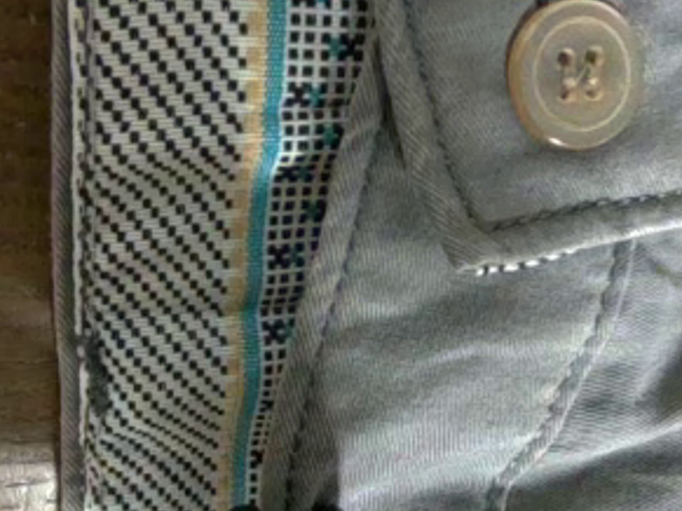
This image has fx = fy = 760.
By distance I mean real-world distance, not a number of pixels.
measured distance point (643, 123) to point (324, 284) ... 4.5 cm
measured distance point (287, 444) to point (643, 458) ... 6.2 cm
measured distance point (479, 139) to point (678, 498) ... 7.8 cm
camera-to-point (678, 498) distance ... 13.0 cm
